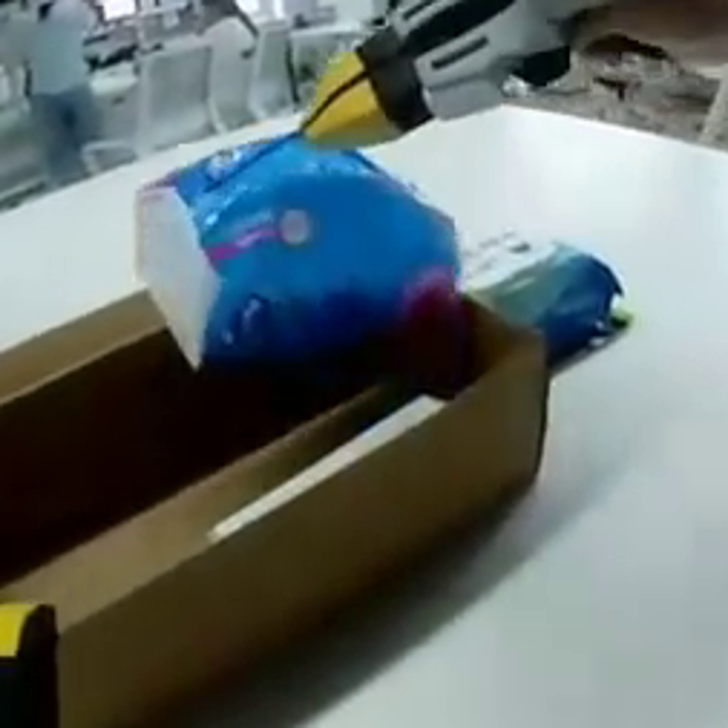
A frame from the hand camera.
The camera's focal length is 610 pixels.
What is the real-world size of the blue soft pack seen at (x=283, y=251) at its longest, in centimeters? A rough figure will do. 15 centimeters.
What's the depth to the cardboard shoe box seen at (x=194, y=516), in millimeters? 313 millimeters.
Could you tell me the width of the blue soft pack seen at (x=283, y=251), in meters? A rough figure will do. 0.10 meters.
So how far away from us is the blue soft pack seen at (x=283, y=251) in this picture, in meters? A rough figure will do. 0.25 meters.
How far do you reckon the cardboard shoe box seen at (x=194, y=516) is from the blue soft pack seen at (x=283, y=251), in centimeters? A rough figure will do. 16 centimeters.
